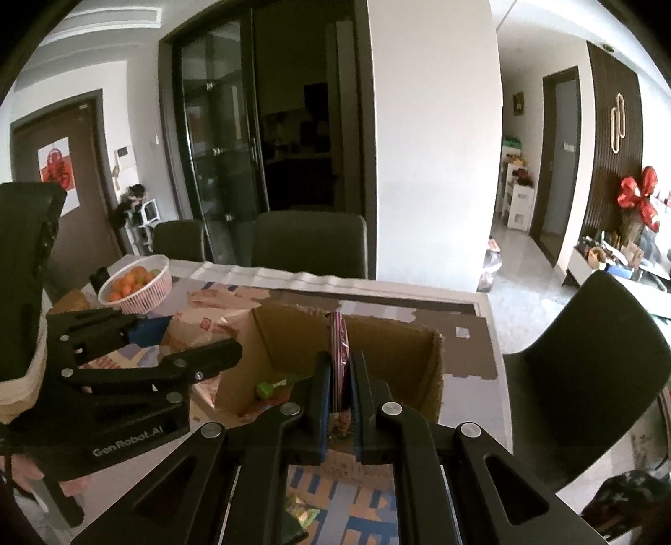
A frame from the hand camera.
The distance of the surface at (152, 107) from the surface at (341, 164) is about 1.62 meters.
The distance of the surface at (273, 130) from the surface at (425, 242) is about 1.13 meters.
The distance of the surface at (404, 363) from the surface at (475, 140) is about 1.13 meters.
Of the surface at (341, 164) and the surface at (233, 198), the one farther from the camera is the surface at (233, 198).
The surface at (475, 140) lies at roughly 0.92 meters from the camera.
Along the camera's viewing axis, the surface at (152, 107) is 1.22 meters out.
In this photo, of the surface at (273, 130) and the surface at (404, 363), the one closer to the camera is the surface at (404, 363).
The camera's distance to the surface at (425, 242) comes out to 1.29 meters.
